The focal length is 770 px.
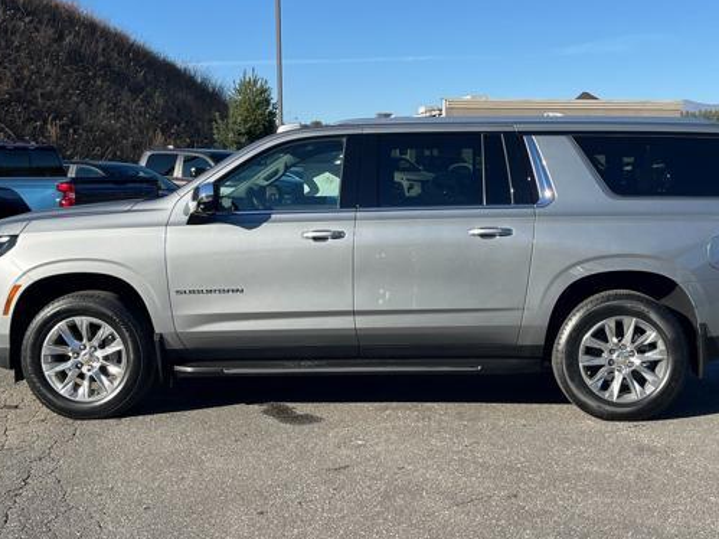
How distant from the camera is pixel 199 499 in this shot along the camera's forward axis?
393 cm

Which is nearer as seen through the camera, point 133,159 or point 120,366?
point 120,366

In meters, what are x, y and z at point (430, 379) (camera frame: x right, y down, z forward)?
(0.55, 0.85, 5.93)

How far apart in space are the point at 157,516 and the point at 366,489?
1036mm

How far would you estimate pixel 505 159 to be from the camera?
16.3 feet

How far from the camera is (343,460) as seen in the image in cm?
438

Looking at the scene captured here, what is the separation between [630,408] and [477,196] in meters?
1.68

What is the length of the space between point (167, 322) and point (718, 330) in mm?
3525

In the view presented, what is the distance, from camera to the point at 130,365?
16.4 ft

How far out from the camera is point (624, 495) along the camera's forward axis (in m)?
3.88

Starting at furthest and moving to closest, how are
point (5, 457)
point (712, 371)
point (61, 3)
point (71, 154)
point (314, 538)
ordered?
point (61, 3)
point (71, 154)
point (712, 371)
point (5, 457)
point (314, 538)

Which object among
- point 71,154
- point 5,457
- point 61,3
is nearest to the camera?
point 5,457

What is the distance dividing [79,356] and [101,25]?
34814mm

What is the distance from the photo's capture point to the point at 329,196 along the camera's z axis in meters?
4.96

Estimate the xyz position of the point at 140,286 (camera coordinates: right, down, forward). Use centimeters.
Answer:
(-139, 10, 494)

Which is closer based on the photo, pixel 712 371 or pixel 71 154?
pixel 712 371

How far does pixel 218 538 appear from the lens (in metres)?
3.54

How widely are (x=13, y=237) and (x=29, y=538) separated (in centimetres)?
219

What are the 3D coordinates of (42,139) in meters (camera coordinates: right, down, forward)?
(-11.16, -4.61, 27.50)

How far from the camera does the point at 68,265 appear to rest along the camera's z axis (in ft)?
16.3

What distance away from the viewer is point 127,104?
107 ft

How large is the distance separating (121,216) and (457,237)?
215 cm

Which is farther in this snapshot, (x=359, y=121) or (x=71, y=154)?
(x=71, y=154)
